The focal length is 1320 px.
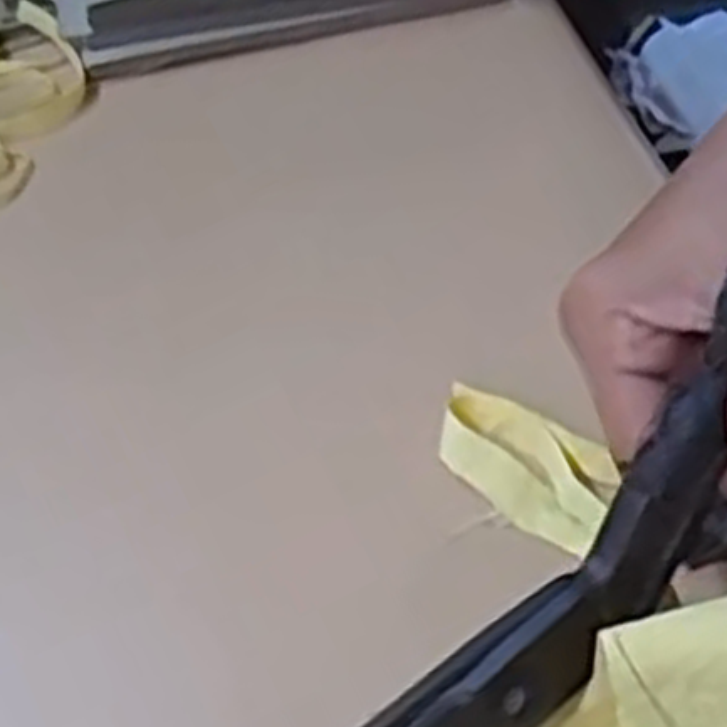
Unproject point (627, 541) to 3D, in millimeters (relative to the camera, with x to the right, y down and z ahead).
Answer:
(54, 36, 271)

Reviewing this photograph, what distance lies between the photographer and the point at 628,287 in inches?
11.31

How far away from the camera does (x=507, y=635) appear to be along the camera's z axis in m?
0.268

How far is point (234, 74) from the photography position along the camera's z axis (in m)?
0.485

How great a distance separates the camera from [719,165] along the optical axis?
0.284m

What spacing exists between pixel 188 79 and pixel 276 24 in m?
0.038

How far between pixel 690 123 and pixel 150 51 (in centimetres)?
31.8

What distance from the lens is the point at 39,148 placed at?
0.457 meters

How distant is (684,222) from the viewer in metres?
0.284

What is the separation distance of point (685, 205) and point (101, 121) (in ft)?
0.826

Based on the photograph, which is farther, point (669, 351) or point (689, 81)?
point (689, 81)

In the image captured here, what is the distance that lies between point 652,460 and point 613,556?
2.2 cm

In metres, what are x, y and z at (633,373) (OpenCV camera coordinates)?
(0.059, 0.002, 0.284)

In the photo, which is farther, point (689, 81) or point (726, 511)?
point (689, 81)

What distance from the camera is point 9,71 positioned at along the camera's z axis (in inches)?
19.15

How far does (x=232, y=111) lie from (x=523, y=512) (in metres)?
0.219

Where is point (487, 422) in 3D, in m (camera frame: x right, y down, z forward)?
(0.032, 0.015, 0.343)

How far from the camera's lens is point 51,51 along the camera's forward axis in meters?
0.499

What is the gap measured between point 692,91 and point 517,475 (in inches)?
16.75

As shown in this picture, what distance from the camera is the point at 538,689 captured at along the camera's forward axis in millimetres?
269
